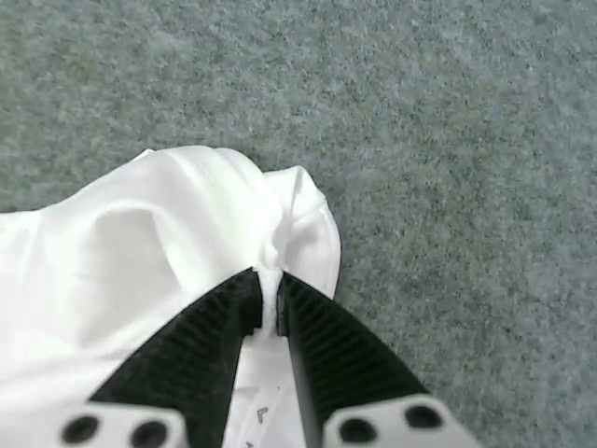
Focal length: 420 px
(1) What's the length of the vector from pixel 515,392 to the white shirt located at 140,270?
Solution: Pixel 515,392 and the white shirt located at 140,270 are 155 mm apart.
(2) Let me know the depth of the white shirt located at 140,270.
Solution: In this image, the depth of the white shirt located at 140,270 is roughly 138 mm.
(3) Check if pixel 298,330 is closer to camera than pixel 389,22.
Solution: yes
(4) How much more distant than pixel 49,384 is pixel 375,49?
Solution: The camera's distance to pixel 375,49 is greater than its distance to pixel 49,384 by 57 mm.
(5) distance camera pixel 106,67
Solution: The estimated depth of pixel 106,67 from the camera is 160 mm.
